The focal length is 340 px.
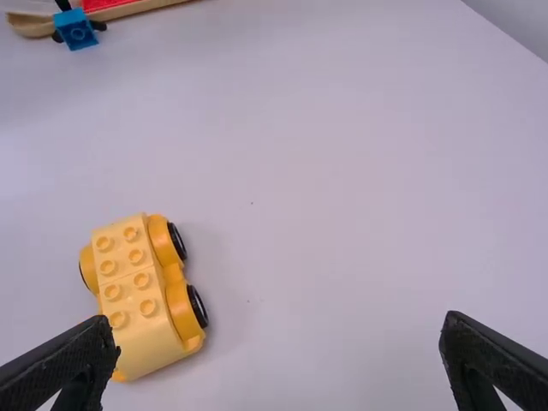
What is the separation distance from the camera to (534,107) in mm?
296

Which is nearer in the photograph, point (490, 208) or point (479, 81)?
point (490, 208)

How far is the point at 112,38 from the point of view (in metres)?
0.384

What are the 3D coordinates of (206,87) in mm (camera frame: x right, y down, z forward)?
(-67, -120, 330)

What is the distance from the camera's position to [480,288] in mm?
212

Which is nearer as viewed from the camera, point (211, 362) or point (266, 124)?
point (211, 362)

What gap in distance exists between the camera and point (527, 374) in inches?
2.48

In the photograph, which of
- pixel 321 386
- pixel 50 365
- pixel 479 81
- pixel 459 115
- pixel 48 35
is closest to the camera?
pixel 50 365

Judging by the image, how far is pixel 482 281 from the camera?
0.705ft

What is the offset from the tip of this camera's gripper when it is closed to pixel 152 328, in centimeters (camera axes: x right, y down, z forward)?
(-6.3, 2.6, 7.7)

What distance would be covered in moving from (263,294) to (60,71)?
0.331m

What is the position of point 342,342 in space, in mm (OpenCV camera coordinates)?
(40, 79, 199)

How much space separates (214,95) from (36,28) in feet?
0.785

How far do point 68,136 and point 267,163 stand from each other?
187mm

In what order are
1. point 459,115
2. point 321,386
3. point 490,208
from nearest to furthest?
1. point 321,386
2. point 490,208
3. point 459,115

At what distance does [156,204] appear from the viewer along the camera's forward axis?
0.850ft

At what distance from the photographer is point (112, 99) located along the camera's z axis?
0.327 m

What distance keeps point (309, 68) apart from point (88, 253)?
262 millimetres

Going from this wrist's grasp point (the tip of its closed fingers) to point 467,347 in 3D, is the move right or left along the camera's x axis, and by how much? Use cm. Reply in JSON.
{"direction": "right", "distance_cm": 4.6}

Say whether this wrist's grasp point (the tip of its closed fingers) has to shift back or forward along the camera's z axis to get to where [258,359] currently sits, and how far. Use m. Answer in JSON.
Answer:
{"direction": "forward", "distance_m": 0.102}

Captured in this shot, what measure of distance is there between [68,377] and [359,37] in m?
0.392

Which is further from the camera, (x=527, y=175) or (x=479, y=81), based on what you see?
(x=479, y=81)

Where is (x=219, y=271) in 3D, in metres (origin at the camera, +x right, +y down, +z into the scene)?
(-0.037, 0.042, 0.227)

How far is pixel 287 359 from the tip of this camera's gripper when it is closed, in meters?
0.114

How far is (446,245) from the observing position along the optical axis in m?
0.229

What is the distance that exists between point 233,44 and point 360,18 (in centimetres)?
15.0

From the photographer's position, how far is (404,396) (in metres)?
0.183
